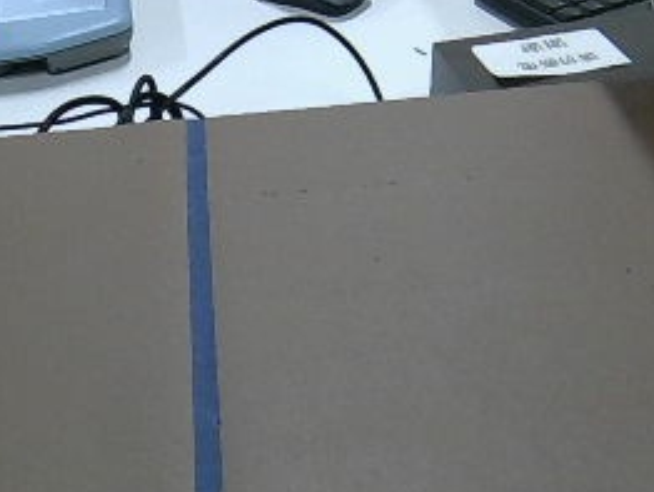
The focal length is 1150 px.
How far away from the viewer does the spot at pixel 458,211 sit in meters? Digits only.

0.531

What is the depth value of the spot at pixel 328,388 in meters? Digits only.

0.436

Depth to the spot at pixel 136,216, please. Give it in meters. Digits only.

0.532

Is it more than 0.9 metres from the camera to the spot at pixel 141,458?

no

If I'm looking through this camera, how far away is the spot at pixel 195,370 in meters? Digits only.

0.444

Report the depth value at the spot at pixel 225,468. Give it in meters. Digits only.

0.402

